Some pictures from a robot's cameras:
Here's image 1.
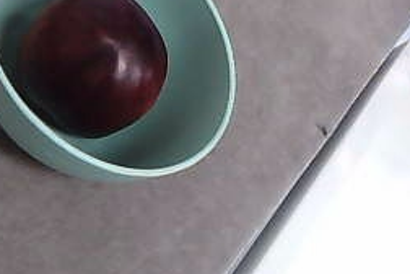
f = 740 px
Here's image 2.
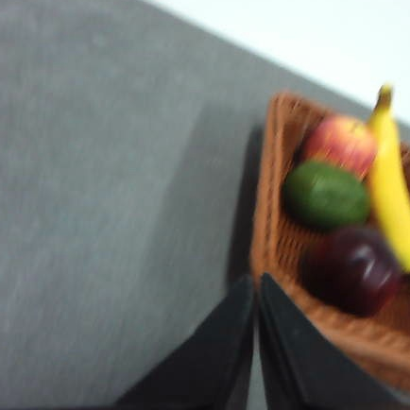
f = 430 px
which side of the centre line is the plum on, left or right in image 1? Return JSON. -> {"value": "left"}
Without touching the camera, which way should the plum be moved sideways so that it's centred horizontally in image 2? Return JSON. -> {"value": "left"}
